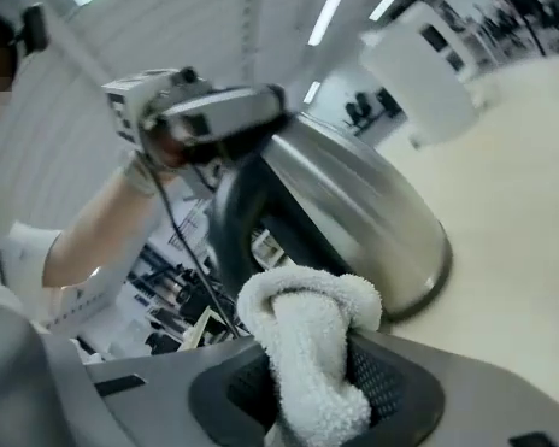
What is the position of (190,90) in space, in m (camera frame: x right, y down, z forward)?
(-0.091, -0.127, 0.156)

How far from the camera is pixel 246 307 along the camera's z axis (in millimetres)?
84

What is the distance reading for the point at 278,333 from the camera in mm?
76

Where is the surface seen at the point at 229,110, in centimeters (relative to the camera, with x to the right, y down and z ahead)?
(-3.8, -7.9, 12.1)

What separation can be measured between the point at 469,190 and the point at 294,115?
0.779 ft

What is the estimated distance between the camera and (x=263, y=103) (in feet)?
0.386

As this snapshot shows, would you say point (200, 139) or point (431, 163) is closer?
point (200, 139)

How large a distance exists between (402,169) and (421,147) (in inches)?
3.16

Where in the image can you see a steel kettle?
[354, 219]

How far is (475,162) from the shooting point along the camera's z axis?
0.554 feet

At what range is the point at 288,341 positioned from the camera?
0.073 m

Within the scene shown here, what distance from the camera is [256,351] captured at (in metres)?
0.074

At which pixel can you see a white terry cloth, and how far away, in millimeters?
[307,340], 70 millimeters

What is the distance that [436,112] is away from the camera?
247 mm

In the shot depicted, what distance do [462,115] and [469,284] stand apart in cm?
34.6

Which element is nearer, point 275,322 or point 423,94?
point 275,322

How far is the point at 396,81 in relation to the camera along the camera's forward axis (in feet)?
0.874

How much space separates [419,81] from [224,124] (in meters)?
0.370

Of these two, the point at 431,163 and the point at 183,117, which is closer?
the point at 183,117

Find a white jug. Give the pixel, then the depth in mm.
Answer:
(421, 80), 230 mm
